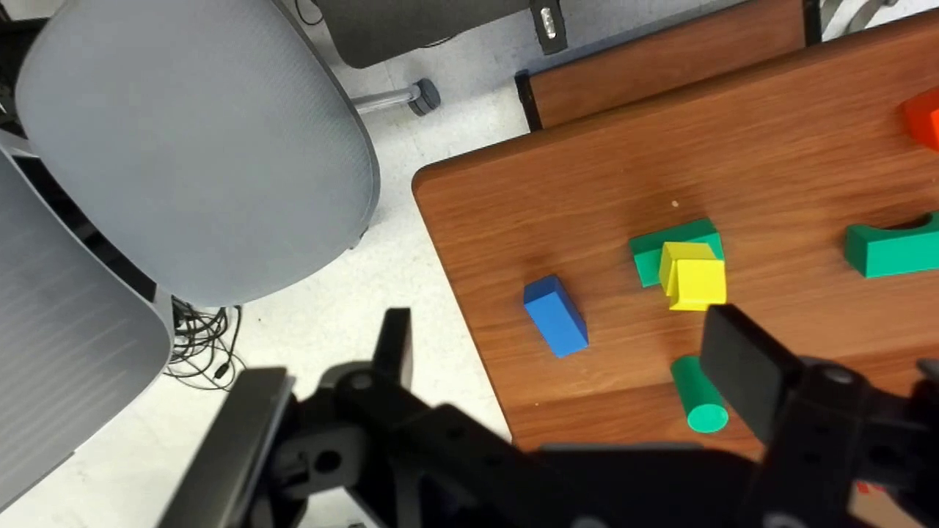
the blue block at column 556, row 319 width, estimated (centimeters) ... 3.6
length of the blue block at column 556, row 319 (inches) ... 2.6
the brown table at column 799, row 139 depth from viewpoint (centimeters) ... 37.1
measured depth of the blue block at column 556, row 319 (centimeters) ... 43.4
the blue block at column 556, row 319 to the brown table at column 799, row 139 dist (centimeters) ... 21.4
